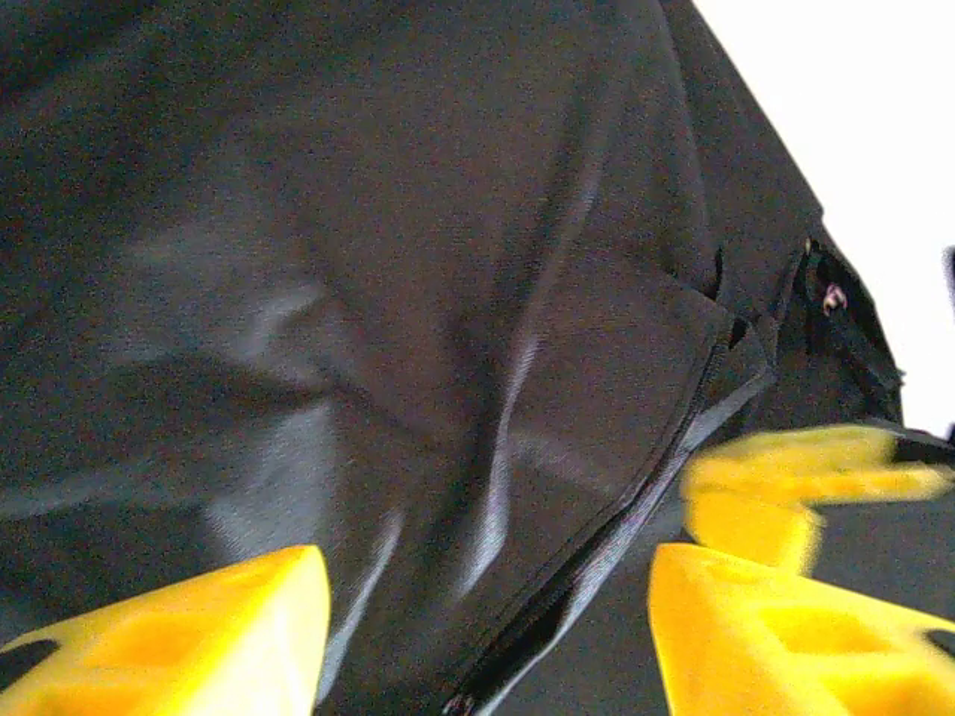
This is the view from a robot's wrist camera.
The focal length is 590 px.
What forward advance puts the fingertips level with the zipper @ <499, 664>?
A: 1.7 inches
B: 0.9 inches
A
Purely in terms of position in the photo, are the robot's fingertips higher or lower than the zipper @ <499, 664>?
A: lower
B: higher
B
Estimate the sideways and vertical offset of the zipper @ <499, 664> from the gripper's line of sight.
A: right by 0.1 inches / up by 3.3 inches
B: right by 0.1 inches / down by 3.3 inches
B
